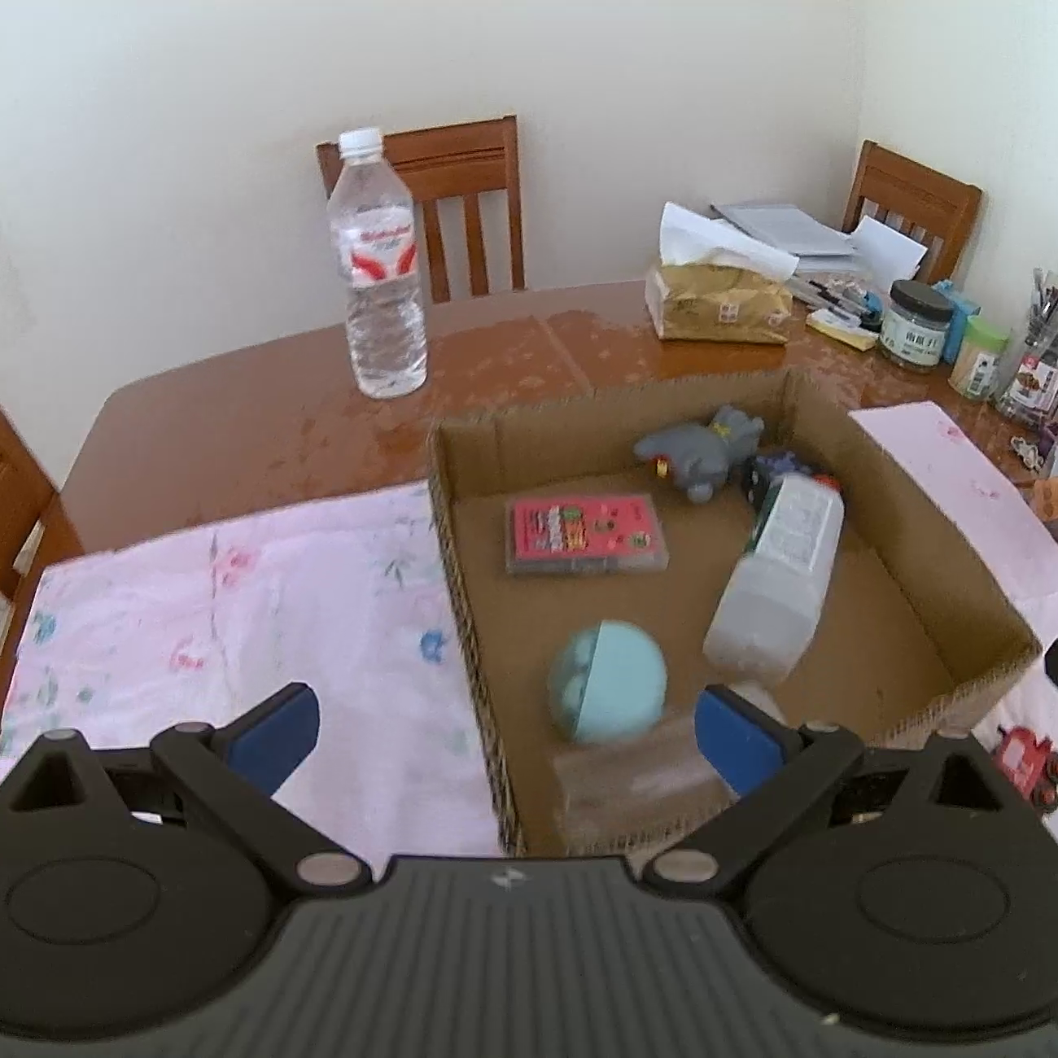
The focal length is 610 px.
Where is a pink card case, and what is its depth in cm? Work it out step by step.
Pixel: (583, 536)
Edges: (505, 534), (661, 532)
Apparent span = sqrt((661 - 505)^2 + (534 - 532)^2) = 156 px
Actual span: about 8.6 cm
Distance = focal length * actual span / apparent span = 610 * 8.6 / 156 = 33.6 cm
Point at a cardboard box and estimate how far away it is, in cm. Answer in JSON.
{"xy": [929, 521], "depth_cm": 26.4}
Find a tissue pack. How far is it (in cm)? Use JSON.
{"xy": [718, 301], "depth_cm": 49.6}
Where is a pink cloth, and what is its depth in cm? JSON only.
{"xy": [229, 602], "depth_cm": 33.4}
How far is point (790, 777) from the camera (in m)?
0.077
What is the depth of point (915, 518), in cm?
27.5
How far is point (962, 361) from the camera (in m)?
0.457
